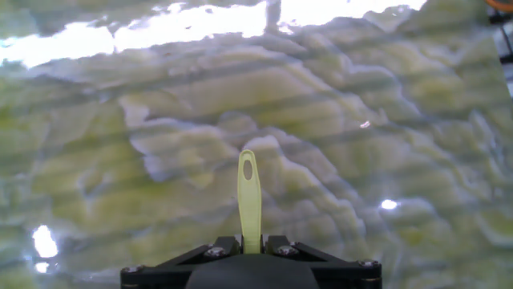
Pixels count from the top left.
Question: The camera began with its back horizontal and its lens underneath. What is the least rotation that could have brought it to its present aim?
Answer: 8°

